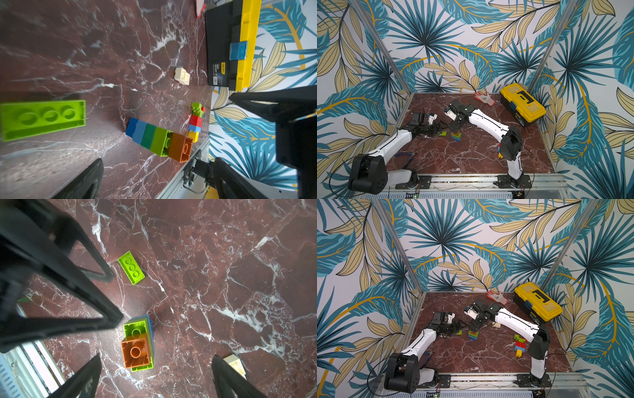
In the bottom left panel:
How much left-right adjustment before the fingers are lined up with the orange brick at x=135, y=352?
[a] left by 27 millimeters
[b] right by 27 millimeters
[a] left by 27 millimeters
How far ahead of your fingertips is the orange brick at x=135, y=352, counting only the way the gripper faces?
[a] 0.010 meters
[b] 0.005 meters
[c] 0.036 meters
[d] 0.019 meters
[c] 0.036 meters
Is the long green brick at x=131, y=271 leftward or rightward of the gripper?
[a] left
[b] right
[a] left
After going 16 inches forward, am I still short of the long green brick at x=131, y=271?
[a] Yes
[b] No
[b] No
